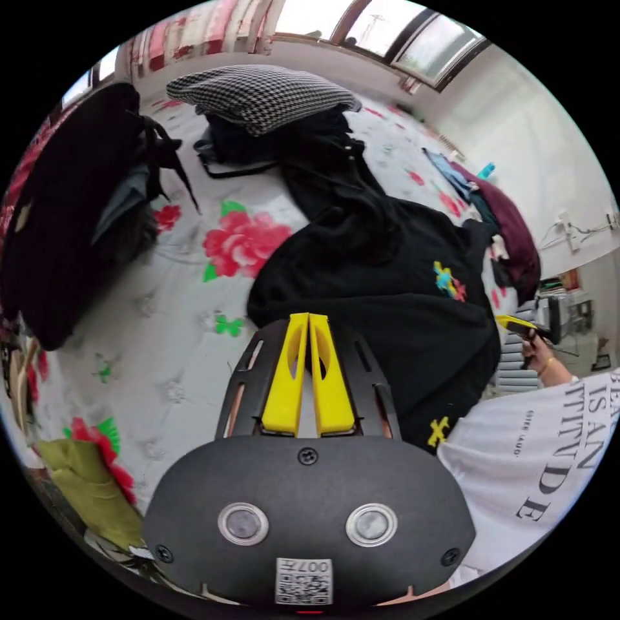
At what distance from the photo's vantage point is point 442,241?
1.276 ft

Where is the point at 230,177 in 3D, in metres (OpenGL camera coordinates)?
(-0.166, 0.279, -0.284)

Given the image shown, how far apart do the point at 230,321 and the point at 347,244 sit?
220mm

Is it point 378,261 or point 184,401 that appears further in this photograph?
point 378,261

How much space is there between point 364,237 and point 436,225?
285mm

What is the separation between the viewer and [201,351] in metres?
0.22

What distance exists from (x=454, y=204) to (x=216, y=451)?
3.059 ft

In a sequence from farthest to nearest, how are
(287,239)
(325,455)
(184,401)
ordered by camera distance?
1. (287,239)
2. (184,401)
3. (325,455)

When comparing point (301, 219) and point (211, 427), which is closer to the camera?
point (211, 427)

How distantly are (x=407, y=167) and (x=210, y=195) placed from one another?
658 mm

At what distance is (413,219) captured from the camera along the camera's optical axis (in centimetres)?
37.6

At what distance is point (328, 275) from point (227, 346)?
0.607 feet

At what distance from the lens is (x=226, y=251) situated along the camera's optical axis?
0.26m

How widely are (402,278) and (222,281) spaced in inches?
12.49

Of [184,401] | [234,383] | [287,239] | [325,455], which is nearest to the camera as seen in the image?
[325,455]

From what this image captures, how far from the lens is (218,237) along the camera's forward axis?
0.844 feet

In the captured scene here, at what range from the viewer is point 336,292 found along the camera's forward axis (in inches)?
10.92

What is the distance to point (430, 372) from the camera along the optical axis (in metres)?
0.29

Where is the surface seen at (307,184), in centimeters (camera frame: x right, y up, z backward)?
(-1.0, 25.6, -30.1)

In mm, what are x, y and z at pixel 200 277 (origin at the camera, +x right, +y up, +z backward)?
(-167, 57, -239)

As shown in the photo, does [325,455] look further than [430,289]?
No

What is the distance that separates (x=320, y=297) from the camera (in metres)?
0.27

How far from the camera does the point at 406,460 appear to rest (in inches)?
1.67
